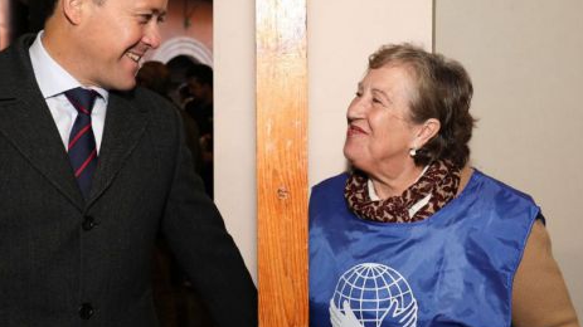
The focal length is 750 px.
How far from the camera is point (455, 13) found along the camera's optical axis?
6.93ft

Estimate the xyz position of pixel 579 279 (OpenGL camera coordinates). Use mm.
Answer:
(815, -333, -2230)

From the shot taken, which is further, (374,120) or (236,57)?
(236,57)

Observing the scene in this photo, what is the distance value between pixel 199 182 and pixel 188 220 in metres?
0.11

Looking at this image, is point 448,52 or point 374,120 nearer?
point 374,120

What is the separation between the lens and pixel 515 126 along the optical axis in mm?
2160

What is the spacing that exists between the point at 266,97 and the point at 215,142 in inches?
22.4

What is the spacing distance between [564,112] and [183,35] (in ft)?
50.4

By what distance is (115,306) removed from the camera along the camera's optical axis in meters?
1.61

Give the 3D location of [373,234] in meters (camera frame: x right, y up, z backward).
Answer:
(0.18, -0.16, -1.72)

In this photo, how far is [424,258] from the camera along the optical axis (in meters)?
1.68

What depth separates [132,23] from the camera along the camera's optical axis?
5.36 ft

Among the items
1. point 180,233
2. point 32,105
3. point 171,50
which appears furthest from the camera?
point 171,50

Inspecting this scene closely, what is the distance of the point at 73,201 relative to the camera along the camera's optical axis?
1533mm

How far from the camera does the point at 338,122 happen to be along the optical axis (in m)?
2.07

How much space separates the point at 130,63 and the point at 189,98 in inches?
174

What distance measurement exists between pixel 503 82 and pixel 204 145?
11.8ft

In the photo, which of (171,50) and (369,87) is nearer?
(369,87)

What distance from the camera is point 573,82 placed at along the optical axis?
2177mm

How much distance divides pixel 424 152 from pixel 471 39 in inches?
19.7

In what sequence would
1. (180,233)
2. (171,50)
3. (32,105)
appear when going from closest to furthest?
(32,105) < (180,233) < (171,50)

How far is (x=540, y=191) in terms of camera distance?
86.2 inches

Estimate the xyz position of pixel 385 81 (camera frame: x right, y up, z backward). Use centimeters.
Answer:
(21, 19, -174)
